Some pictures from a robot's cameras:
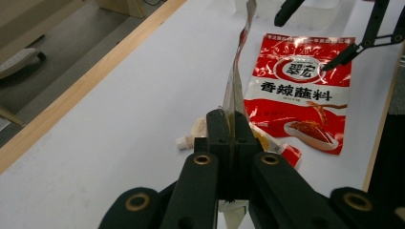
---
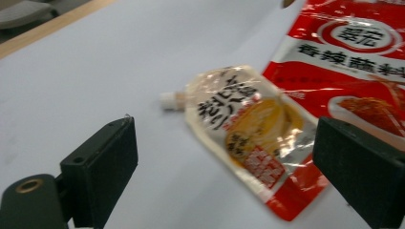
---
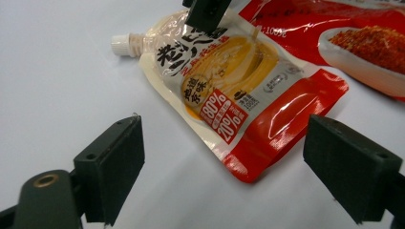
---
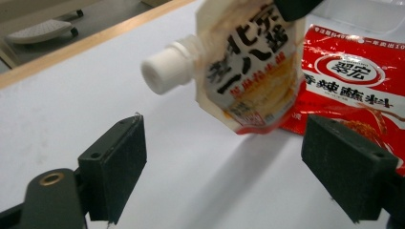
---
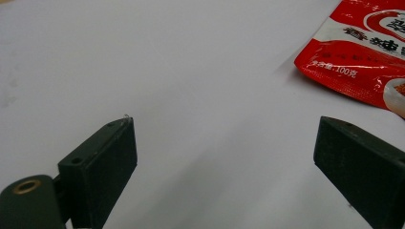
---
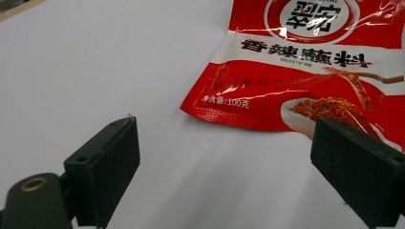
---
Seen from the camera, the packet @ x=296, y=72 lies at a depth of 167 millimetres.
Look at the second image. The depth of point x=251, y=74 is 217 millimetres.
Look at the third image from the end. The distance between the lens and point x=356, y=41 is 317 millimetres.
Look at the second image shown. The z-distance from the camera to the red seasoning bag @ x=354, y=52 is 240 millimetres.
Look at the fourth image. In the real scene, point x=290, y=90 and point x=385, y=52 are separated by 242 millimetres, point to point.
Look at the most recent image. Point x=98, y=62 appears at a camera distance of 223 millimetres.
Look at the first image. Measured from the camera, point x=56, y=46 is 1678 millimetres away.
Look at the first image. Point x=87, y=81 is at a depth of 487 millimetres.
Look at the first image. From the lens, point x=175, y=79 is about 419 millimetres away.
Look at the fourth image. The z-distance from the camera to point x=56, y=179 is 61 millimetres.
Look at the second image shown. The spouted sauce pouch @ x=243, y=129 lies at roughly 183 millimetres from the camera.
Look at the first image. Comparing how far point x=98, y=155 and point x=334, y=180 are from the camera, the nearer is point x=334, y=180.
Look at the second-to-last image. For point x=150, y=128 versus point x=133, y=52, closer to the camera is point x=150, y=128.
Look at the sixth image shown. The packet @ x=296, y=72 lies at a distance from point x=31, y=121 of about 232 millimetres.
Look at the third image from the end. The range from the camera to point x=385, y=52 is 295 millimetres.
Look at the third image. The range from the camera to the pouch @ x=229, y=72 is 136 millimetres.
